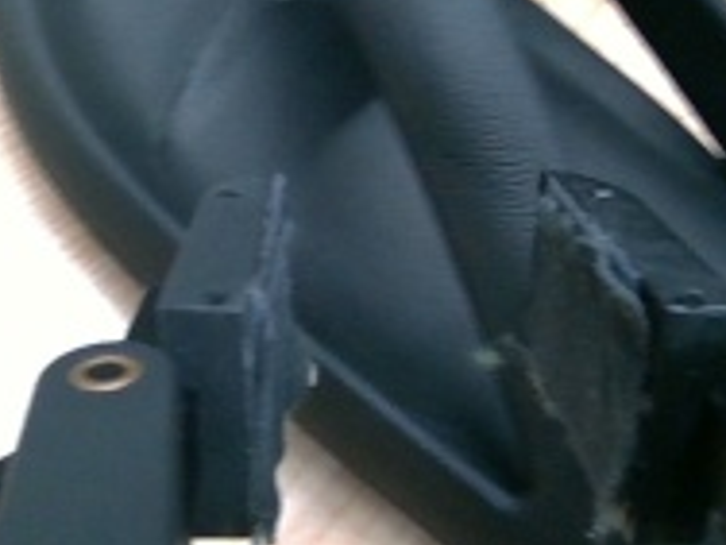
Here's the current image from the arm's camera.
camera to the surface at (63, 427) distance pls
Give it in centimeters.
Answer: 6.7 centimeters
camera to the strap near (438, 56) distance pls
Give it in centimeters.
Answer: 13.5 centimeters
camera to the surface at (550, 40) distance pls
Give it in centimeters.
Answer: 18.6 centimeters
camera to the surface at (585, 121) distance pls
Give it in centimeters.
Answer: 17.9 centimeters
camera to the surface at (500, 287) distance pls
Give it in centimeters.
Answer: 13.3 centimeters
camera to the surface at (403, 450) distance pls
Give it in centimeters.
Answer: 14.1 centimeters
